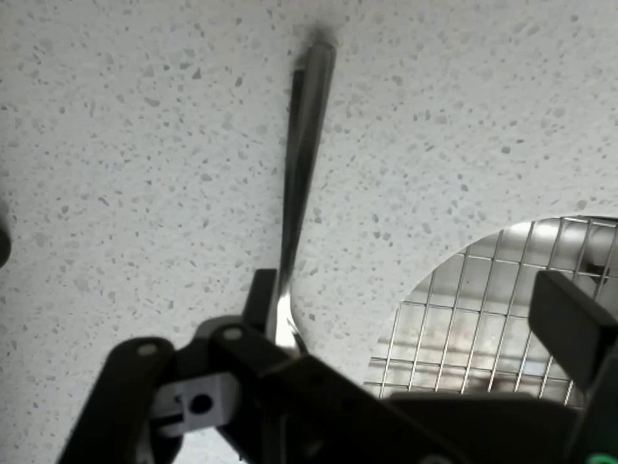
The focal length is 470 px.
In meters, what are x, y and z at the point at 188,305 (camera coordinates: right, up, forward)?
(-0.054, -0.033, 0.215)

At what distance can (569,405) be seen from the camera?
0.482m

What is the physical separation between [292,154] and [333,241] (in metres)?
0.042

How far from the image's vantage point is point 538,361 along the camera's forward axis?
0.473 m

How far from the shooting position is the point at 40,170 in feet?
0.659

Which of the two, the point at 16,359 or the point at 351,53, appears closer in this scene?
the point at 351,53

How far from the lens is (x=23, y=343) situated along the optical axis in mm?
217

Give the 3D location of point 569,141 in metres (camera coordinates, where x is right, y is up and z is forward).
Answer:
(0.112, 0.039, 0.203)

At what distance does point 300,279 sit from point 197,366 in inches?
4.14

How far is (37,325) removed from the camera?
0.215 metres

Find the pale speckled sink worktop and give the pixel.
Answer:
(156,162)

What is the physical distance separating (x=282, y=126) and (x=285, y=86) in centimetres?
1.6

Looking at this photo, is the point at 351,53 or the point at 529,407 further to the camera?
the point at 351,53

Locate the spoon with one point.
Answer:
(304, 149)

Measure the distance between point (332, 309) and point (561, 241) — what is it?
1.042ft

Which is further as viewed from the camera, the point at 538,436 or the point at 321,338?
the point at 321,338

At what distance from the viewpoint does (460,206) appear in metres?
0.208

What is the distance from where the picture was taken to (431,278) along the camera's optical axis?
17.41 inches

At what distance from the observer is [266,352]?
10.6 centimetres
